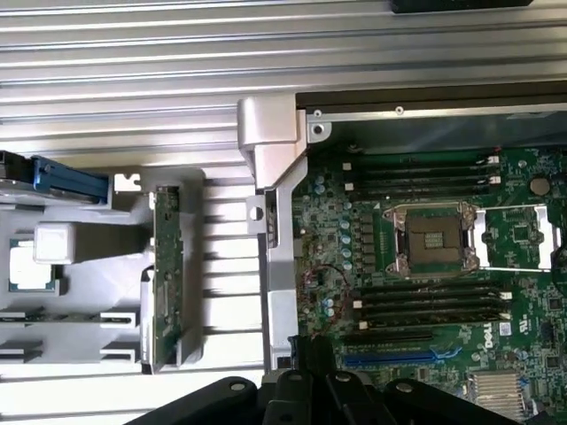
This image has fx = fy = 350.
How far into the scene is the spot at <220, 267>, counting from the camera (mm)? 378 mm.
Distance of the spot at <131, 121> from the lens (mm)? 385 mm.
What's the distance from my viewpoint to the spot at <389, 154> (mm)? 361 mm.
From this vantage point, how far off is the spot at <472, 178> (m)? 0.36 m.
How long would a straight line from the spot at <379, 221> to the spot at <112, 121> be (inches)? 12 in.
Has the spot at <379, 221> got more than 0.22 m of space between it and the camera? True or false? True.
